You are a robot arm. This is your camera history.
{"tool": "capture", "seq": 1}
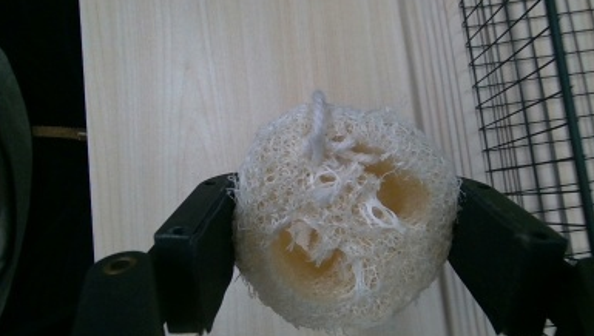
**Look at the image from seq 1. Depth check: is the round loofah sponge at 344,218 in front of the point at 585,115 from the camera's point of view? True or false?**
True.

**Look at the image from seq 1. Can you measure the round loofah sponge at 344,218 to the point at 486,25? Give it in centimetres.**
~19.8 centimetres.

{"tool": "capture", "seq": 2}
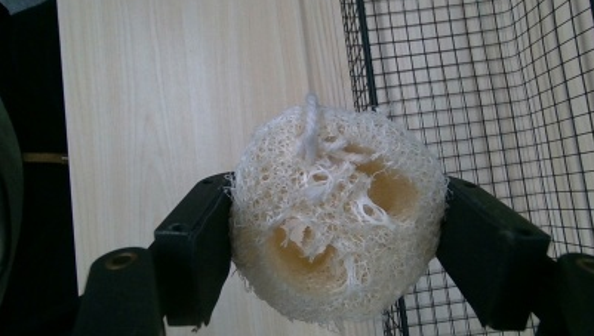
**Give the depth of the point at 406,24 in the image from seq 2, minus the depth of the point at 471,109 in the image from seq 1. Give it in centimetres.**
7.3 centimetres.

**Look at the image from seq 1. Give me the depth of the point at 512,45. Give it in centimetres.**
~20.2 centimetres.

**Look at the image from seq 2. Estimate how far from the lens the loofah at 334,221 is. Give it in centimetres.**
~7.3 centimetres.

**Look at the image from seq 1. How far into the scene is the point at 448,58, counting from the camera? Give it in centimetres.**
~20.5 centimetres.

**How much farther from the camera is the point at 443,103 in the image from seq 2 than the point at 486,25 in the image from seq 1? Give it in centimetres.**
6.4 centimetres.

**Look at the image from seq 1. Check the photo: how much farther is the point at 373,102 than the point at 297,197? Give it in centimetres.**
~13.4 centimetres.

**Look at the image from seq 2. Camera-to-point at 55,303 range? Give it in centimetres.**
~35.6 centimetres.

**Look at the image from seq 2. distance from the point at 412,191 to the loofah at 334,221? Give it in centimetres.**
~1.9 centimetres.

